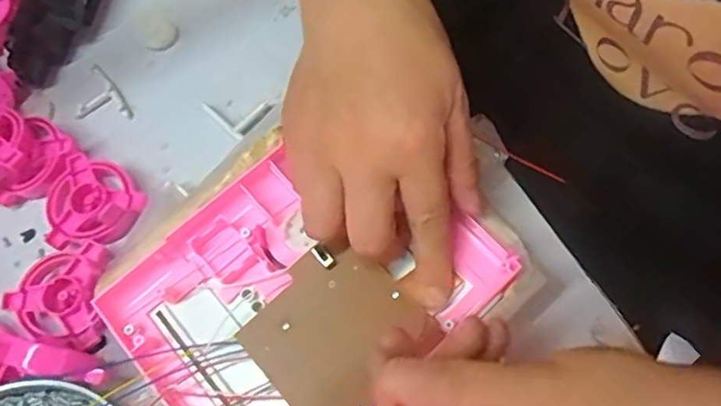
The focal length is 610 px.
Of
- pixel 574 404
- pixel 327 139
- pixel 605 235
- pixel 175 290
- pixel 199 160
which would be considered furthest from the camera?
pixel 605 235

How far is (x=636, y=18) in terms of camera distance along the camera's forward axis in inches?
8.93

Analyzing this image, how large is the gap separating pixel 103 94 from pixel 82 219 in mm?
87

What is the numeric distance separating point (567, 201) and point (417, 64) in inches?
8.95

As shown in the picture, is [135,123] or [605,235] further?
[605,235]

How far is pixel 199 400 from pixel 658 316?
0.296 m

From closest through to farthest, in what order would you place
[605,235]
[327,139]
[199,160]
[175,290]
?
[327,139] → [175,290] → [199,160] → [605,235]

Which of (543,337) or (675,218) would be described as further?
(675,218)

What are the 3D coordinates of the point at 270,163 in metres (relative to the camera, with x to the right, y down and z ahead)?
(-0.047, -0.021, 0.329)

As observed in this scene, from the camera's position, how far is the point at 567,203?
1.445 feet

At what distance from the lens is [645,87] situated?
263 millimetres

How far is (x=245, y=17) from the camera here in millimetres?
408

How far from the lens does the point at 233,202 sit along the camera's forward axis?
0.325 metres

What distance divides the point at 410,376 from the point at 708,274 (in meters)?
0.274

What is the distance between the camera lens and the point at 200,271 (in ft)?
1.044

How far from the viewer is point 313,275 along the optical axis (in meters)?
0.304

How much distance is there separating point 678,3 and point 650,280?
0.821 ft

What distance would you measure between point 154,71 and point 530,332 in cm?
27.9

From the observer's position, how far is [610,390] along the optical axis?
20.7 centimetres

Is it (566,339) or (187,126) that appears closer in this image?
(566,339)

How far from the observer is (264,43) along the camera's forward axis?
0.400 m

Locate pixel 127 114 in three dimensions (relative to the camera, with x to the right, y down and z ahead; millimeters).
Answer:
(-145, -56, 389)

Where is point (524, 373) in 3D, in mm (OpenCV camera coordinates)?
(57, 58, 215)
